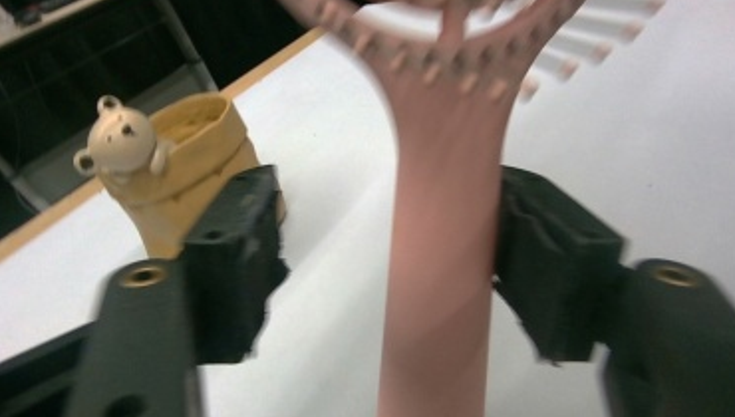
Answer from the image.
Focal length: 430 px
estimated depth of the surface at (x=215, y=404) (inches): 7.1
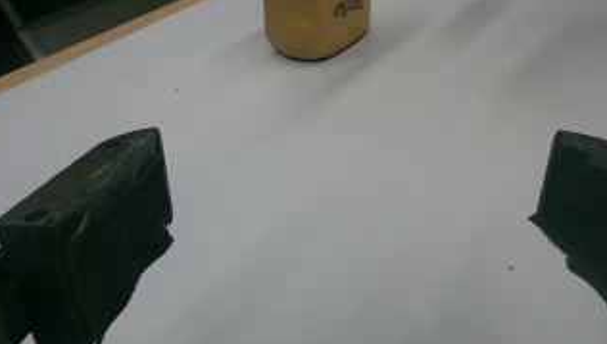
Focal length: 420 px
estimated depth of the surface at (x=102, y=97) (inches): 12.9
